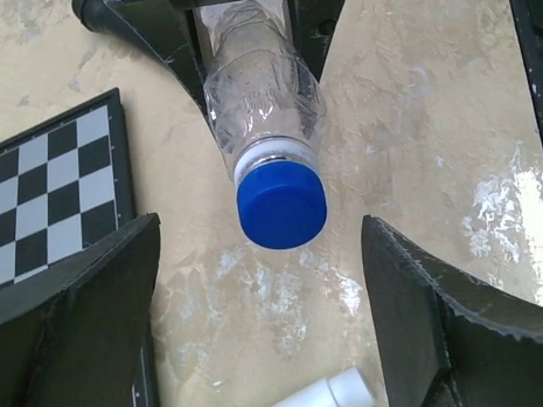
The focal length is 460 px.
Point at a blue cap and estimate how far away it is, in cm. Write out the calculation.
Position in the image: (280, 198)
Edge pixels: (273, 161), (290, 247)
Size in the image = √((290 - 273)² + (247 - 161)²) = 88 px
Physical size ≈ 3.0 cm
Depth = focal length · physical size / size in the image = 460 · 3.0 / 88 = 15.7 cm
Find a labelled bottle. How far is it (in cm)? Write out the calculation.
Position in the image: (265, 103)
Edge pixels: (216, 140), (325, 106)
Size in the image = √((325 - 216)² + (140 - 106)²) = 114 px
Physical size ≈ 4.6 cm
Depth = focal length · physical size / size in the image = 460 · 4.6 / 114 = 18.6 cm
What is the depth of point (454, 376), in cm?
6.9
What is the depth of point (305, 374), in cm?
30.9
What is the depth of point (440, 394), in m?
0.076
